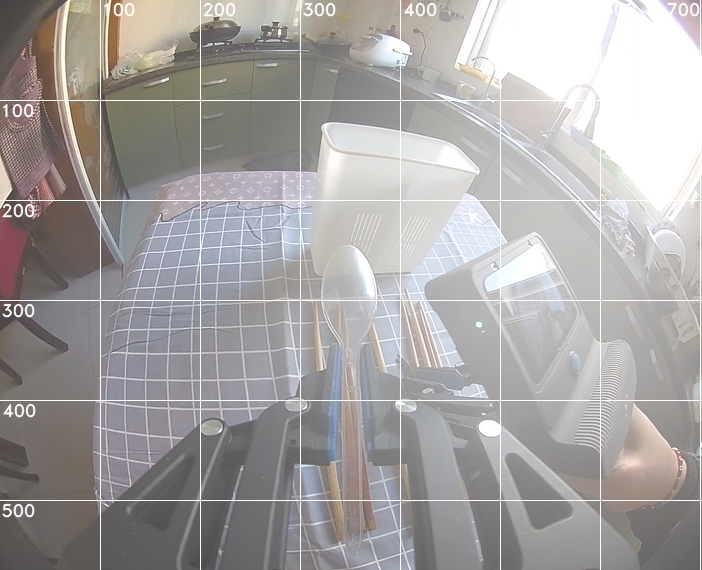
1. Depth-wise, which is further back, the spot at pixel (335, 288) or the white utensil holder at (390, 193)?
the white utensil holder at (390, 193)
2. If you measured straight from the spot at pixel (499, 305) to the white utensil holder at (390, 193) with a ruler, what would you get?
~15.5 centimeters
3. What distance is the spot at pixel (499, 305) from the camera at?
~9.0 centimeters
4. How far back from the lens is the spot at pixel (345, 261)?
~14.6 centimeters
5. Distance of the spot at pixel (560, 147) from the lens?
~84.3 centimeters
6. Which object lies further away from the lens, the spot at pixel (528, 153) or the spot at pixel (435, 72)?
the spot at pixel (435, 72)
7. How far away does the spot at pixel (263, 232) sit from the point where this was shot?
~32.7 centimeters
